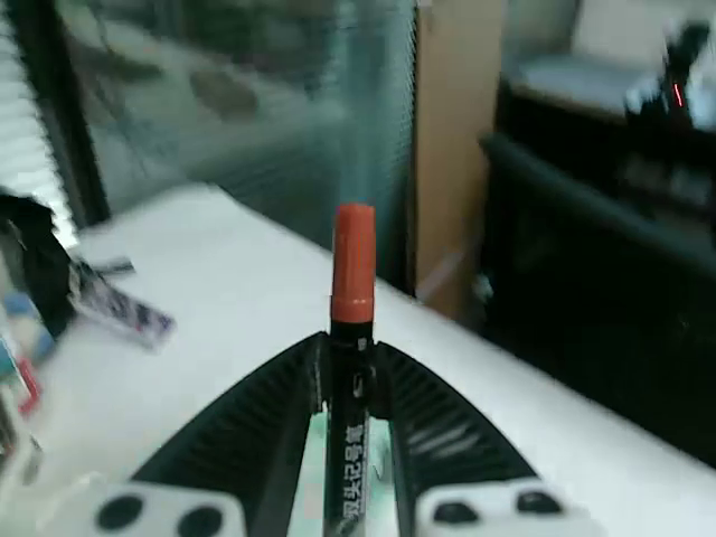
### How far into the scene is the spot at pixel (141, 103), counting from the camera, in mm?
764mm

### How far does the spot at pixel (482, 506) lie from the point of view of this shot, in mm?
76mm

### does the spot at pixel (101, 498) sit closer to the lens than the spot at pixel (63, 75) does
yes

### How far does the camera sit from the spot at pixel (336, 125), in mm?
1145mm

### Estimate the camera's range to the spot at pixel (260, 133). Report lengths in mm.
982mm

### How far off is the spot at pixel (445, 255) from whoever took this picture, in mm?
1708mm

